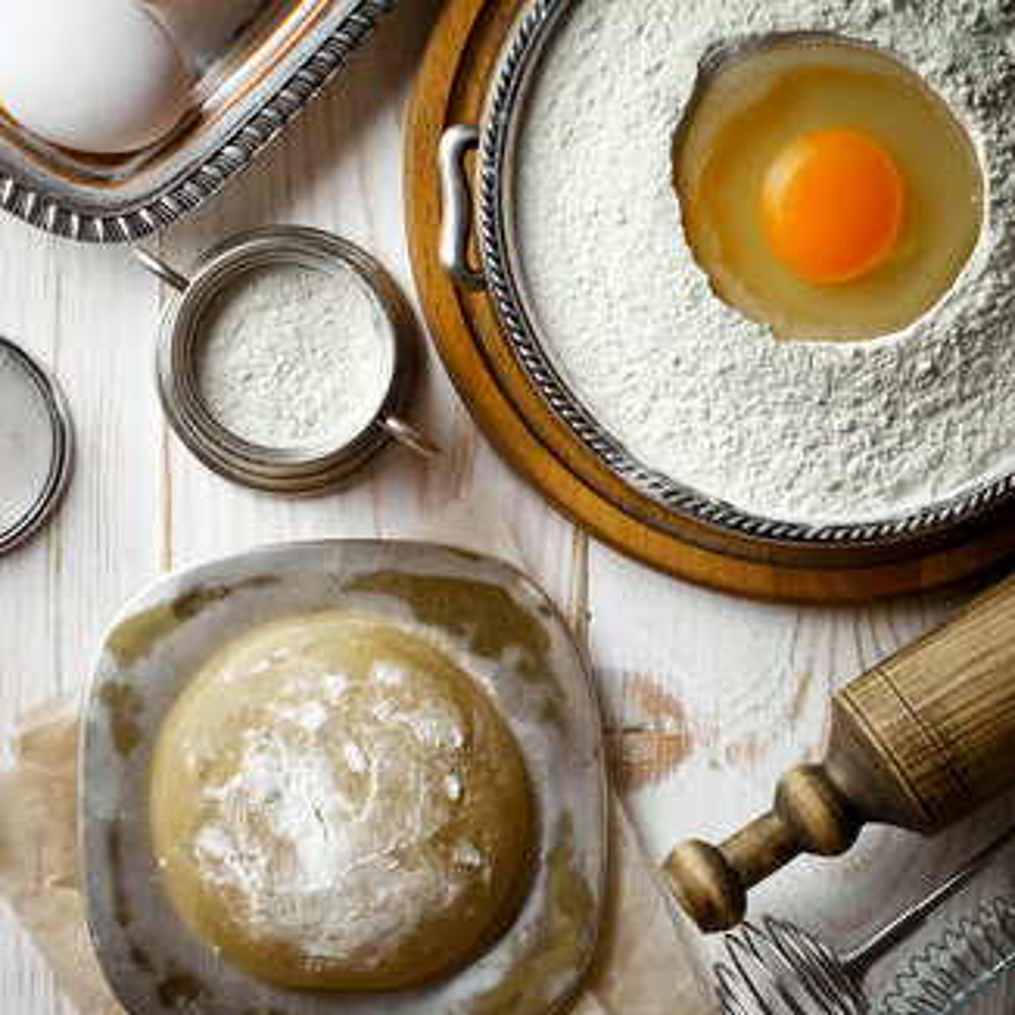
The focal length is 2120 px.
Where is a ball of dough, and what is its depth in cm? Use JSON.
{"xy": [337, 807], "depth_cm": 60.0}
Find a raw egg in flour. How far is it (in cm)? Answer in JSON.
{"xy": [826, 188], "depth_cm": 57.2}
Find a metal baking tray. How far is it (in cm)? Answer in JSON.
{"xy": [515, 686], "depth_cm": 62.0}
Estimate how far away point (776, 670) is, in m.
0.625
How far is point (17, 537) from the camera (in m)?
0.631
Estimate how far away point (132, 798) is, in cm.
61.5
